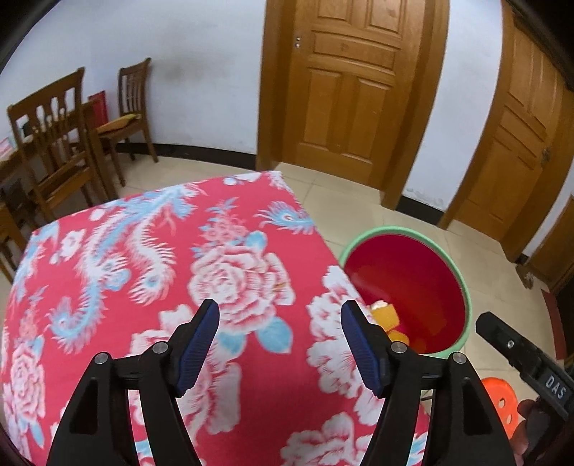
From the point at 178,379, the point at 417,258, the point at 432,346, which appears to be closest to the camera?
the point at 178,379

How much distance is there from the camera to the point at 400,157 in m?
1.122

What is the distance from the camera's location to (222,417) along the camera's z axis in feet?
0.469

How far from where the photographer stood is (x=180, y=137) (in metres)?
1.497

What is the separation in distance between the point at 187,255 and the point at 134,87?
183.6 cm

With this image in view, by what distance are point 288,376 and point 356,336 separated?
4.58 inches

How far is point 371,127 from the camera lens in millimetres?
1214

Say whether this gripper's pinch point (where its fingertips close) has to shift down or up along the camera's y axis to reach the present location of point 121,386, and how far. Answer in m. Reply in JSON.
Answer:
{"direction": "down", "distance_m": 0.020}

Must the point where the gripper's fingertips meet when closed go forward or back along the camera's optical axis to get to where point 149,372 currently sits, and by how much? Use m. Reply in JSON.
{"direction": "back", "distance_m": 0.073}

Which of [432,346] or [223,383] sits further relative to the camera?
[432,346]

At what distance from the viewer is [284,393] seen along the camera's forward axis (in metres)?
0.165

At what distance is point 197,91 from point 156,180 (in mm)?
711

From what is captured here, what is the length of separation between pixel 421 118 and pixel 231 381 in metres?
1.344

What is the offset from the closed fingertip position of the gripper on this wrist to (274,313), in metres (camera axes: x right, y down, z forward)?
(-0.008, 0.035, 0.090)

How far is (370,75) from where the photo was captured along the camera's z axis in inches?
38.42

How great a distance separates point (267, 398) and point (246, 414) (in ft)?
0.079

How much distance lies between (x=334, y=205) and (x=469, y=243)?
3.565 feet

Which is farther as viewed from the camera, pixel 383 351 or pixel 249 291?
pixel 249 291

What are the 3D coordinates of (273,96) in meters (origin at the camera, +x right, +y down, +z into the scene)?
(-0.052, -0.892, 1.118)

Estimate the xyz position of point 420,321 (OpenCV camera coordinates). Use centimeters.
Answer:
(30.2, 16.7, 39.5)

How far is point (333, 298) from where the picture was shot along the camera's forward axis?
0.780 ft

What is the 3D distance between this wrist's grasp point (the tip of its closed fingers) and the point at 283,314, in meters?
0.097

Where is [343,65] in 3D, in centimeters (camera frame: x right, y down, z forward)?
(37.5, -110.5, 98.6)

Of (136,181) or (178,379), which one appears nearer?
(178,379)

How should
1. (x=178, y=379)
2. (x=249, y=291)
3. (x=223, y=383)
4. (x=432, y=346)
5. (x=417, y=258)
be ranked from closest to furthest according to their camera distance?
(x=178, y=379), (x=223, y=383), (x=249, y=291), (x=432, y=346), (x=417, y=258)

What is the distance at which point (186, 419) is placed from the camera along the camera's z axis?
13.5cm

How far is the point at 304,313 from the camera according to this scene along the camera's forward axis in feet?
0.730
